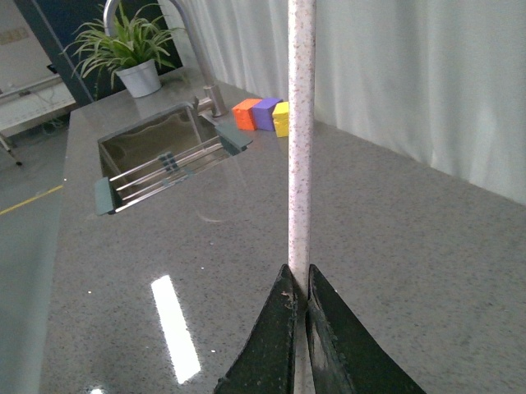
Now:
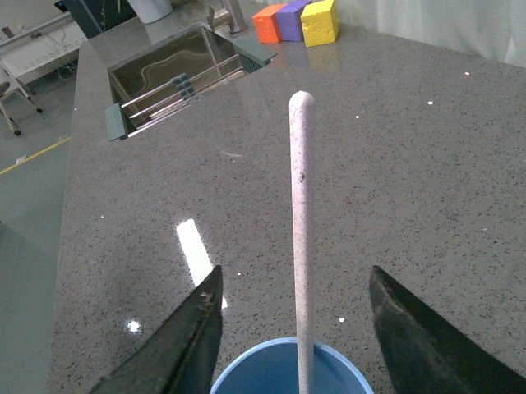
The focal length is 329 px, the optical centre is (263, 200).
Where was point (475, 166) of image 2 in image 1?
[405, 258]
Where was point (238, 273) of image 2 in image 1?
[212, 351]
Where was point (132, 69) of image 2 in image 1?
[121, 140]
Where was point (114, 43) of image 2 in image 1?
[104, 114]
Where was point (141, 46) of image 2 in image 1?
[131, 120]
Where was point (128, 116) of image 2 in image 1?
[116, 188]
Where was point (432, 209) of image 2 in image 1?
[371, 295]
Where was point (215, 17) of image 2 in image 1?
[200, 104]
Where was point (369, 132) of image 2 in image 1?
[325, 222]
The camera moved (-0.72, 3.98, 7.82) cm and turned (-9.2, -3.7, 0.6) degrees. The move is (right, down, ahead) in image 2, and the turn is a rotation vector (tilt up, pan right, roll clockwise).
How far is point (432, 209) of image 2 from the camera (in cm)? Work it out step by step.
Same point in image 1: (371, 295)
Lens distortion: small
With the camera's turn undone = (371, 295) rotated by (9.2, 3.7, -0.6) degrees = (392, 240)
Parallax in x = 392 - 432 = -40 px
Pixels from centre = 392 - 263 = 129 px
Depth = (focal length × move right - pixels from centre × move ahead) / parallax = (329 × (-0.72) - 129 × 7.82) / (-40) = (-236.88 - 1008.78) / (-40) = -1245.66 / (-40) = 31.1 cm
